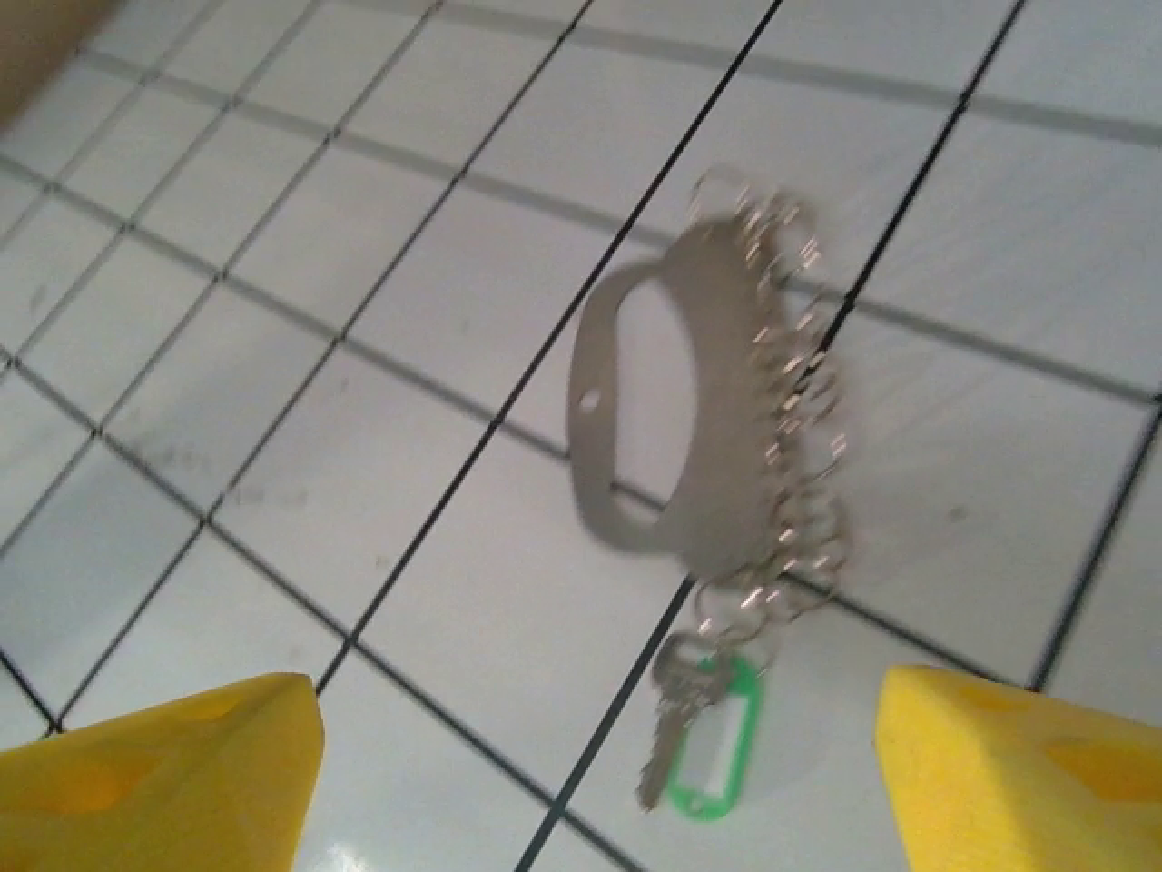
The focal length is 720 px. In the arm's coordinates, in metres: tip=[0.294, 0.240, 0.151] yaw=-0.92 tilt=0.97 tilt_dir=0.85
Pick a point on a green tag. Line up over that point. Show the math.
Green tag: pixel (714, 745)
Spot straight below the gripper: (734, 765)
Offset right in the image ≈ -0.006 m
Offset up in the image ≈ 0.006 m
Image right, in the arm's axes = (cos(yaw), sin(yaw)) = (cos(-0.92), sin(-0.92)) = (0.606, -0.796)
Image up, in the arm's axes = (-sin(yaw), cos(yaw)) = (0.796, 0.606)
Move = offset right · image right + offset up · image up = -0.006 · (0.606, -0.796) + 0.006 · (0.796, 0.606) = (0.001, 0.008) m
Goal = tip + move = (0.294, 0.240) + (0.001, 0.008) = (0.295, 0.248) m
Distance to move = √(0.001² + 0.008²) = 0.008 m
Lined up before the move (within 0.02 m)? 0.008 < 0.02, so yes
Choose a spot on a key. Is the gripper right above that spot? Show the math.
Key: pixel (670, 718)
Spot straight below the gripper: (734, 765)
Offset right in the image ≈ -0.018 m
Offset up in the image ≈ 0.014 m
Image right, in the arm's axes = (cos(yaw), sin(yaw)) = (cos(-0.92), sin(-0.92)) = (0.606, -0.796)
Image up, in the arm's axes = (-sin(yaw), cos(yaw)) = (0.796, 0.606)
Move = offset right · image right + offset up · image up = -0.018 · (0.606, -0.796) + 0.014 · (0.796, 0.606) = (0.000, 0.023) m
Goal = tip + move = (0.294, 0.240) + (0.000, 0.023) = (0.294, 0.263) m
Distance to move = √(0.000² + 0.023²) = 0.023 m
Lined up (within 0.02 m)? 0.023 ≥ 0.02, so no
